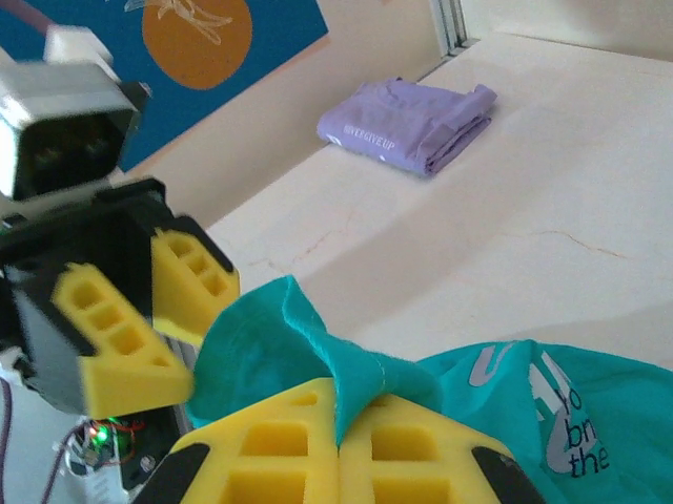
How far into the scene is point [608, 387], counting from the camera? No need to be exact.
about 29 cm

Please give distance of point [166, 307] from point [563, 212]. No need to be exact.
about 41 cm

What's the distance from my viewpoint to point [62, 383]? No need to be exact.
about 15 cm

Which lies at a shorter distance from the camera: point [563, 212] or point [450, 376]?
point [450, 376]

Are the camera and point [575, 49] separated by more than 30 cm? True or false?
true

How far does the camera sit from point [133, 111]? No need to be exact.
about 15 cm

